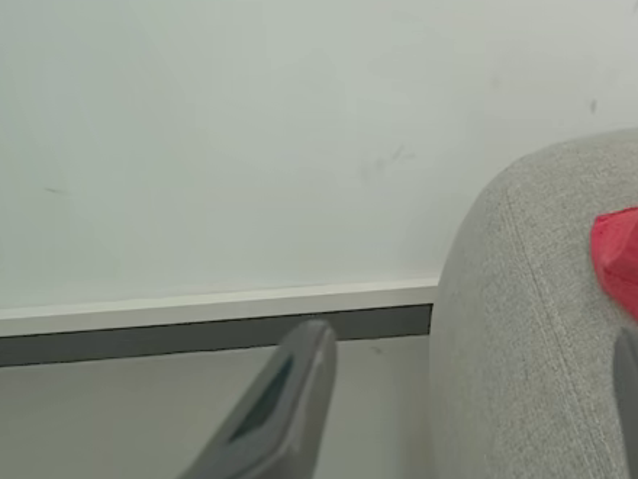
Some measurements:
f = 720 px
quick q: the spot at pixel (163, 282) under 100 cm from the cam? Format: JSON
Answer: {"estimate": true}
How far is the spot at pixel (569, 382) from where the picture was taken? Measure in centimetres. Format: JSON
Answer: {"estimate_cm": 25}
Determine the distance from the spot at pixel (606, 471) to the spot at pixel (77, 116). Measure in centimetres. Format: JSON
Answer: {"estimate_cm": 55}
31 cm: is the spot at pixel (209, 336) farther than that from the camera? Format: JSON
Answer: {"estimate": true}
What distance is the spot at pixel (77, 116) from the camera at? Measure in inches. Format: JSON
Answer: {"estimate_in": 26}
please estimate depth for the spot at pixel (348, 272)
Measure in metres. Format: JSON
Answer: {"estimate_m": 0.72}
